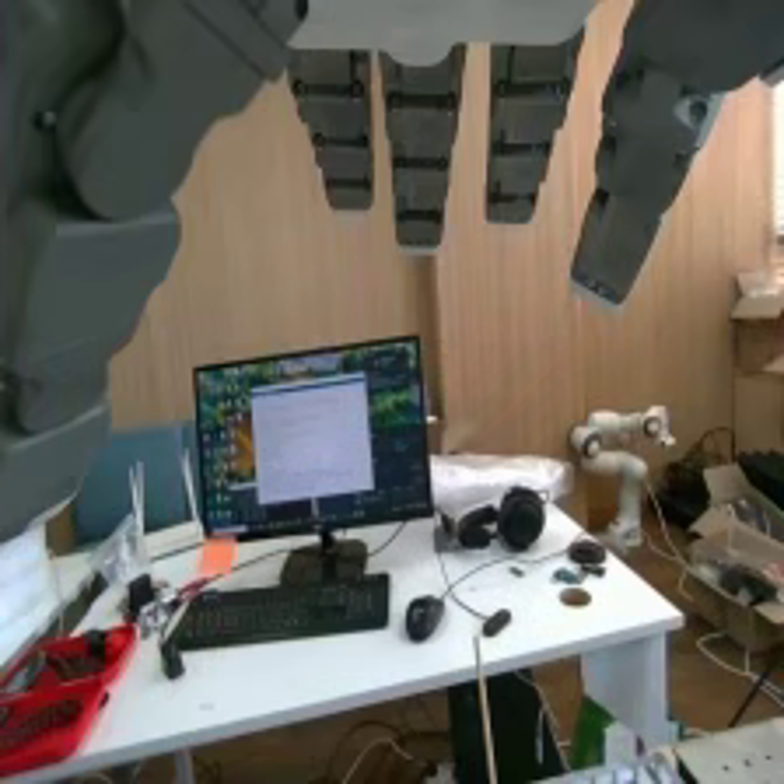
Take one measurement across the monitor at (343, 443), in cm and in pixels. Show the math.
True span ≈ 53.8 cm
Edges: (200, 460), (426, 434)
Span in pixels = √((426 - 200)² + (460 - 434)²) = 227 px
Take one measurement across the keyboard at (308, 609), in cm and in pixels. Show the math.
True span ≈ 43.5 cm
Edges: (178, 623), (387, 601)
Span in pixels = √((387 - 178)² + (623 - 601)²) = 210 px
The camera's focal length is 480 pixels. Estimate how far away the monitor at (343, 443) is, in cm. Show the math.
Distance from the camera = focal length · true span / span in pixels = 480 · 53.8 / 227 = 113.8 cm
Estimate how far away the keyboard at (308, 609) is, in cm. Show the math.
Distance from the camera = focal length · true span / span in pixels = 480 · 43.5 / 210 = 99.4 cm
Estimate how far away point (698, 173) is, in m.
2.793
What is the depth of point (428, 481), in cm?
112.0
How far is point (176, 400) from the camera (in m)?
2.604
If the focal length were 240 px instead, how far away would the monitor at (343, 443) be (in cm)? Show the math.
Distance from the camera = focal length · true span / span in pixels = 240 · 53.8 / 227 = 56.9 cm
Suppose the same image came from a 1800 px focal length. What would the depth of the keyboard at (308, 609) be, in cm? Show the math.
Distance from the camera = focal length · true span / span in pixels = 1800 · 43.5 / 210 = 372.9 cm
